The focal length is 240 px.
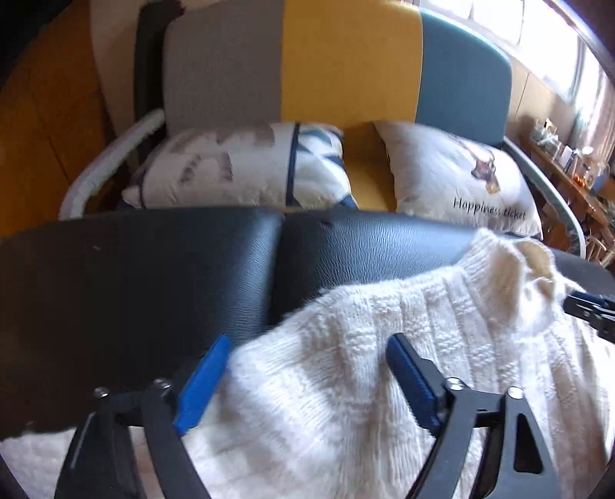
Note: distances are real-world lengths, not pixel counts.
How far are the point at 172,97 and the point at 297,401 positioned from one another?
78.1 cm

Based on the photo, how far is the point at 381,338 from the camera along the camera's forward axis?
11.9 centimetres

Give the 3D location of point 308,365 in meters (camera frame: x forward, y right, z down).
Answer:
(0.120, 0.000, 0.052)

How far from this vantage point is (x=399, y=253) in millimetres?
171

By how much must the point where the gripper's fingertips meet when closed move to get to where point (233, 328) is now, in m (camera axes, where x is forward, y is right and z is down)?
(0.008, -0.045, 0.002)

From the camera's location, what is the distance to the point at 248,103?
1.668ft

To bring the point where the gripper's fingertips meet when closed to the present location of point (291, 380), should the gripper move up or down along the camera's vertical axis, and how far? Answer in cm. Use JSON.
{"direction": "down", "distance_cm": 2.3}

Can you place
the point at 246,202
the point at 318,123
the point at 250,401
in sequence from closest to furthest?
the point at 250,401, the point at 246,202, the point at 318,123

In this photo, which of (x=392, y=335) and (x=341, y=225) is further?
(x=341, y=225)

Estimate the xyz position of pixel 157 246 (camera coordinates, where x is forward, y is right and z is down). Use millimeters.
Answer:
(174, -129, -19)

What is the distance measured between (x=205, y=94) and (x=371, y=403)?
0.739m

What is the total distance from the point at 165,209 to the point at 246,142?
0.298 metres

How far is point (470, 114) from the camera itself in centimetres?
47.4

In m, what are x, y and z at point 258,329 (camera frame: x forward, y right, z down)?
(0.139, -0.030, 0.037)

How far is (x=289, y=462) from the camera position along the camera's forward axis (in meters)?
0.087

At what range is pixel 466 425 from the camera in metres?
0.047

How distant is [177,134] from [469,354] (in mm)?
686

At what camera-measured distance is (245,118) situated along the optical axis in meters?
0.539

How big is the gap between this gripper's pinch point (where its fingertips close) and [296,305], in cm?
2.3

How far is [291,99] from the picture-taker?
1.661ft

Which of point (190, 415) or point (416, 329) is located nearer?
point (190, 415)

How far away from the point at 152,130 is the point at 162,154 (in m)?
0.214

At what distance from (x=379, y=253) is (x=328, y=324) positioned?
0.075 metres

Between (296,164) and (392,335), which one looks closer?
(392,335)

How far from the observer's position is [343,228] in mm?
187

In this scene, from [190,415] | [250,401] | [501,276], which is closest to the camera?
[190,415]

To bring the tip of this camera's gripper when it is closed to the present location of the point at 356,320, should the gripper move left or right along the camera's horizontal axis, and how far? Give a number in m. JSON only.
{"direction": "right", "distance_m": 0.027}
